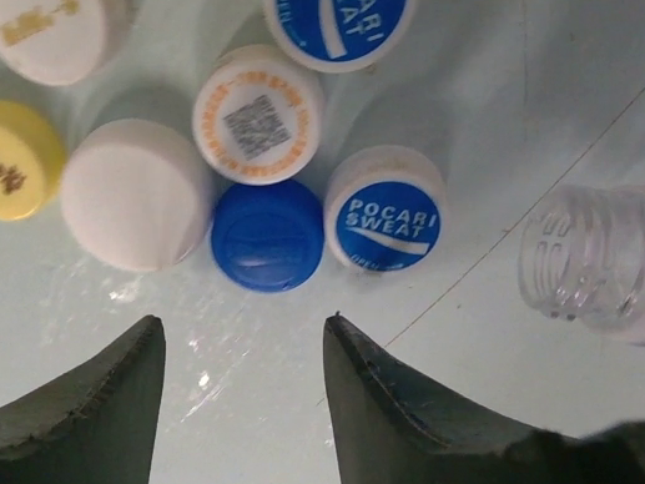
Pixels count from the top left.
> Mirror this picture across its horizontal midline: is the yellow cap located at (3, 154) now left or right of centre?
left
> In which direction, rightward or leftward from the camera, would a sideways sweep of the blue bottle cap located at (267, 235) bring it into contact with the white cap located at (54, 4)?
leftward
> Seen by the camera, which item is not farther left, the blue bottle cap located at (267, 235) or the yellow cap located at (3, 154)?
the blue bottle cap
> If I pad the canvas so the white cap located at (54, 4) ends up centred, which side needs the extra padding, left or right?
left
